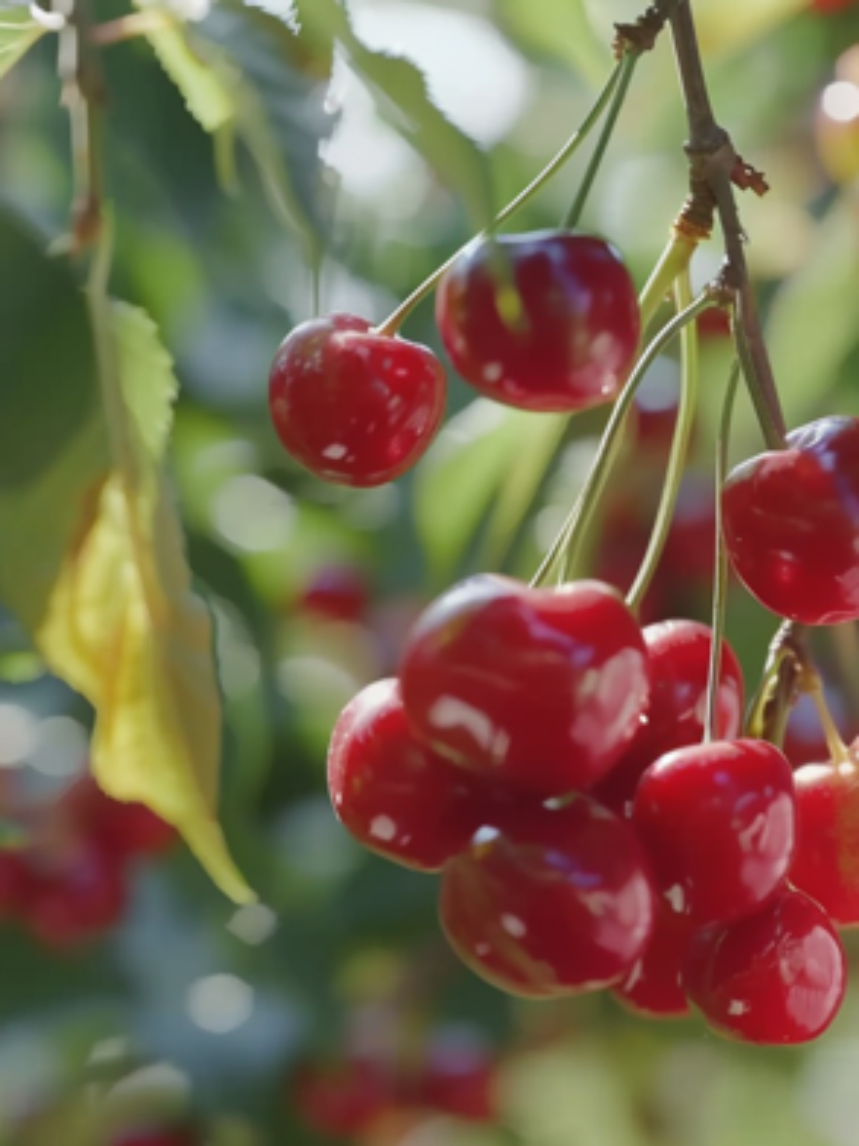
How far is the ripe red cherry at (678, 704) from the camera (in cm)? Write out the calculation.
Opposite edges: (682, 619), (624, 813)
True size ~ 2.4 cm
Size in the image = sqrt((682 - 624)**2 + (813 - 619)**2) = 202 px
Focal length ~ 4500 px
Distance from the camera = focal length * true size / size in the image = 4500 * 2.4 / 202 = 53.5 cm
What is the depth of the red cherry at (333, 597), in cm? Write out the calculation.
Opposite edges: (297, 597), (371, 597)
True size ~ 2.6 cm
Size in the image = 371 - 297 = 74 px
Distance from the camera = focal length * true size / size in the image = 4500 * 2.6 / 74 = 158.1 cm
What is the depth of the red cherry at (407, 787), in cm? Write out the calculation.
Opposite edges: (343, 707), (458, 853)
True size ~ 2.1 cm
Size in the image = sqrt((458 - 343)**2 + (853 - 707)**2) = 186 px
Distance from the camera = focal length * true size / size in the image = 4500 * 2.1 / 186 = 50.8 cm
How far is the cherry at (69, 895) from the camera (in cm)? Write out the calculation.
Opposite edges: (28, 898), (126, 898)
True size ~ 2.8 cm
Size in the image = 126 - 28 = 98 px
Distance from the camera = focal length * true size / size in the image = 4500 * 2.8 / 98 = 128.6 cm
